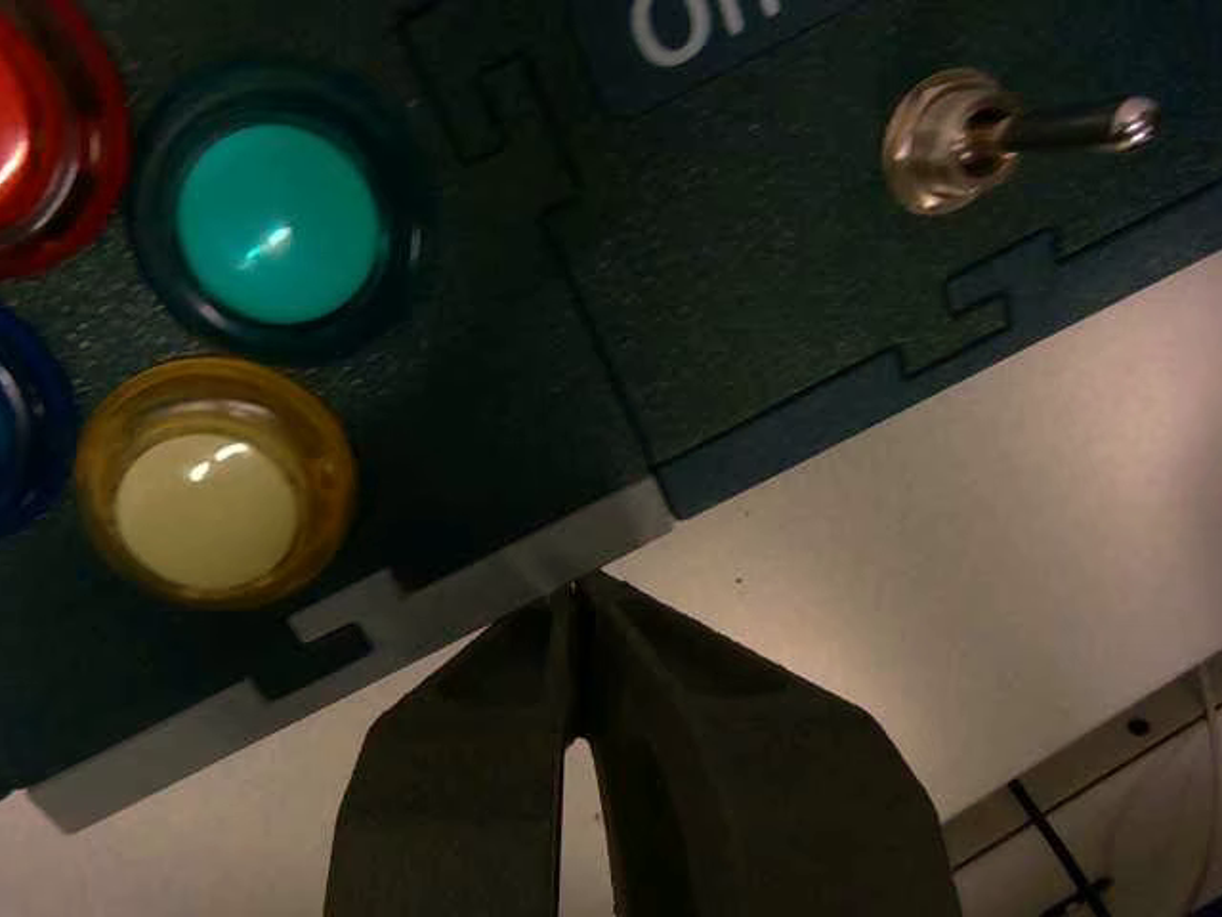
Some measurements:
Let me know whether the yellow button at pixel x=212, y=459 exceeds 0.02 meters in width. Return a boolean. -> True
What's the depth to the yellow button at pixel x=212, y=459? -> 9.5 centimeters
